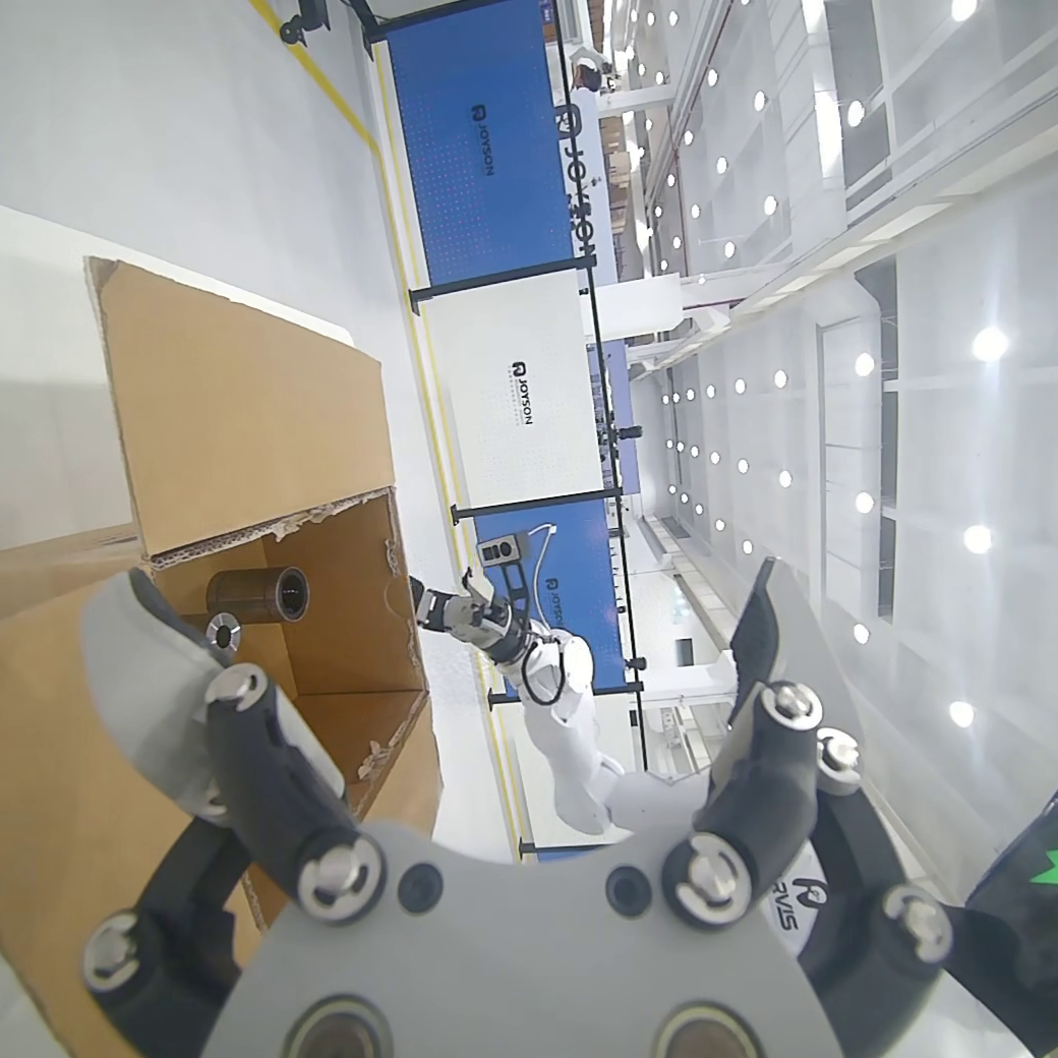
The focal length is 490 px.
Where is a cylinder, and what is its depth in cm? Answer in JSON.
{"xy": [269, 594], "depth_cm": 41.7}
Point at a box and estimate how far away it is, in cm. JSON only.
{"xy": [255, 437], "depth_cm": 25.7}
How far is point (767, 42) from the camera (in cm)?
459.3
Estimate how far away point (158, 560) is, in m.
0.194
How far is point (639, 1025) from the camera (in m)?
0.048
